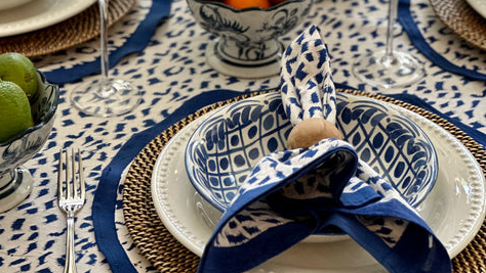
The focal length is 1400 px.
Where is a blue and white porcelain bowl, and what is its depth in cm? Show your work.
Position in the image: (271, 131)
Edge pixels: (187, 145), (431, 145)
Span in pixels = 431 − 187 = 244 px
True span ≈ 20.2 cm
Depth = focal length × true span / span in pixels = 1400 × 20.2 / 244 = 115.9 cm
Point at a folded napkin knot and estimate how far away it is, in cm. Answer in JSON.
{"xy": [319, 192], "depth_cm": 106.7}
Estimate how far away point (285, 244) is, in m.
1.038
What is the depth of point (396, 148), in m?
1.152
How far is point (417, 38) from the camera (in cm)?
139.3
